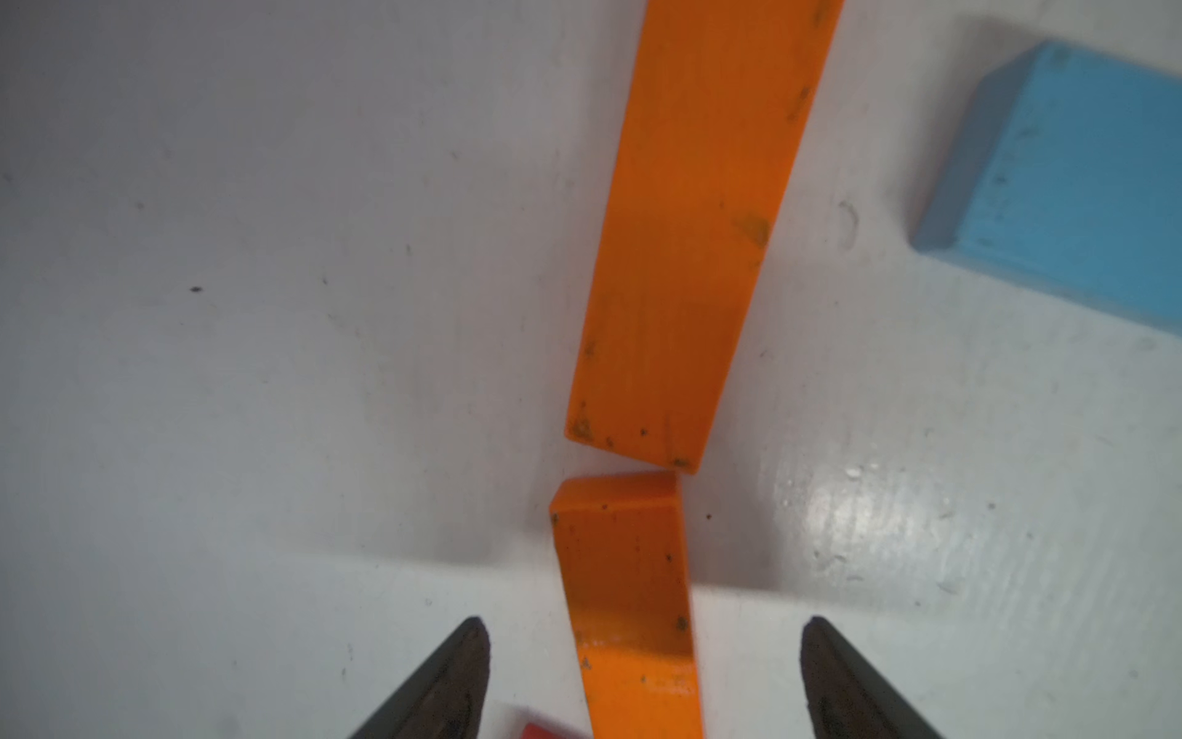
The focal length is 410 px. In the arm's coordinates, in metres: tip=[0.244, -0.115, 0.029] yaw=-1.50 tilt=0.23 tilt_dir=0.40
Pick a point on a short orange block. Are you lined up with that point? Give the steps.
Short orange block: pixel (623, 576)
Spot straight below the gripper: (627, 628)
Gap right in the picture ≈ -0.001 m
Gap up in the picture ≈ 0.013 m
Picture right, in the arm's axes = (cos(yaw), sin(yaw)) = (cos(-1.50), sin(-1.50)) = (0.071, -0.997)
Picture up, in the arm's axes = (-sin(yaw), cos(yaw)) = (0.997, 0.071)
Move = gap right × picture right + gap up × picture up = -0.001 × (0.071, -0.997) + 0.013 × (0.997, 0.071) = (0.013, 0.002) m
Goal = tip + move = (0.244, -0.115) + (0.013, 0.002) = (0.257, -0.113) m
Distance to move = √(0.013² + 0.002²) = 0.013 m
Lined up (within 0.02 m)? 0.013 < 0.02, so yes
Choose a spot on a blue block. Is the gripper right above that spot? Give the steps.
Blue block: pixel (1074, 178)
Spot straight below the gripper: (627, 628)
Gap right in the picture ≈ 0.070 m
Gap up in the picture ≈ 0.088 m
Picture right, in the arm's axes = (cos(yaw), sin(yaw)) = (cos(-1.50), sin(-1.50)) = (0.071, -0.997)
Picture up, in the arm's axes = (-sin(yaw), cos(yaw)) = (0.997, 0.071)
Move = gap right × picture right + gap up × picture up = 0.070 × (0.071, -0.997) + 0.088 × (0.997, 0.071) = (0.093, -0.064) m
Goal = tip + move = (0.244, -0.115) + (0.093, -0.064) = (0.337, -0.179) m
Distance to move = √(0.093² + (-0.064)²) = 0.113 m
Lined up (within 0.02 m)? 0.113 ≥ 0.02, so no
